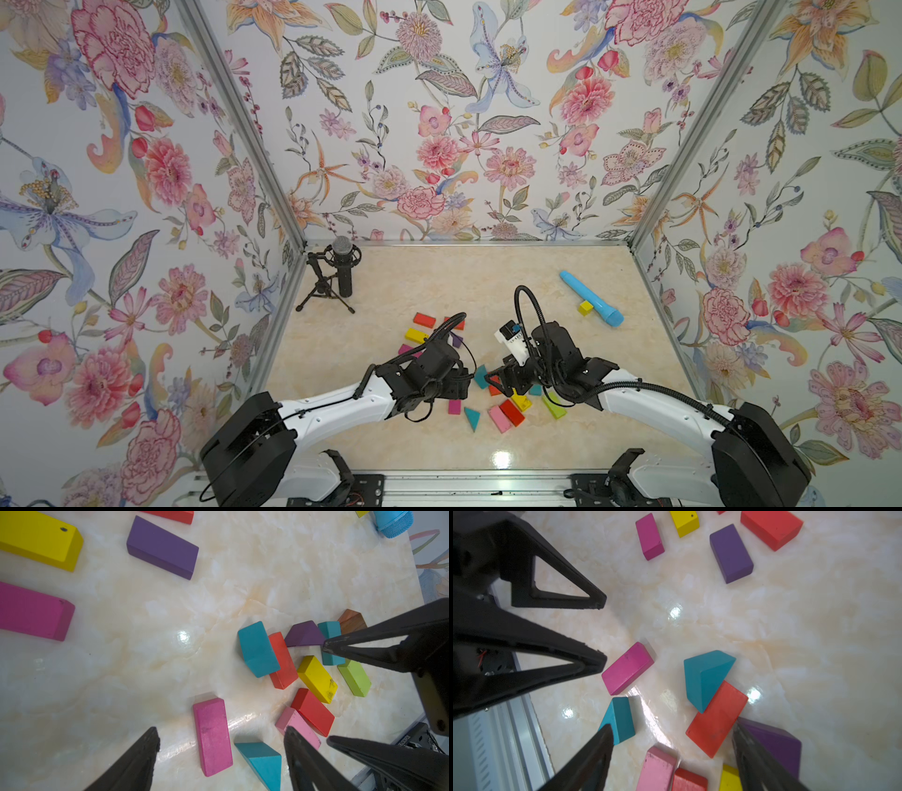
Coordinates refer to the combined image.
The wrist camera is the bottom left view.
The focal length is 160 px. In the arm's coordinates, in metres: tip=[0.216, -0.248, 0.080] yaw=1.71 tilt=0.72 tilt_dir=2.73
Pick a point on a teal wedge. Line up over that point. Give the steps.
Teal wedge: at (262, 761)
Where the gripper would land: (198, 713)
Gap right in the image ~ 0.059 m
Gap up in the image ~ -0.043 m
Image right, in the arm's axes = (cos(yaw), sin(yaw)) = (cos(1.71), sin(1.71)) = (-0.139, 0.990)
Image up, in the arm's axes = (-sin(yaw), cos(yaw)) = (-0.990, -0.139)
Move = gap right * image right + gap up * image up = 0.059 * (-0.139, 0.990) + (-0.043) * (-0.990, -0.139) = (0.034, 0.064) m
Goal = tip + move = (0.216, -0.248) + (0.034, 0.064) = (0.250, -0.184) m
Length of the move = sqrt(0.034**2 + 0.064**2) = 0.072 m
Lined up before the move (within 0.02 m)? 0.072 >= 0.02, so no
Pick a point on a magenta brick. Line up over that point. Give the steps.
Magenta brick: at (212, 736)
Where the gripper would land: (198, 713)
Gap right in the image ~ 0.014 m
Gap up in the image ~ -0.021 m
Image right, in the arm's axes = (cos(yaw), sin(yaw)) = (cos(1.71), sin(1.71)) = (-0.139, 0.990)
Image up, in the arm's axes = (-sin(yaw), cos(yaw)) = (-0.990, -0.139)
Move = gap right * image right + gap up * image up = 0.014 * (-0.139, 0.990) + (-0.021) * (-0.990, -0.139) = (0.019, 0.017) m
Goal = tip + move = (0.216, -0.248) + (0.019, 0.017) = (0.235, -0.231) m
Length of the move = sqrt(0.019**2 + 0.017**2) = 0.025 m
Lined up before the move (within 0.02 m)? 0.025 >= 0.02, so no
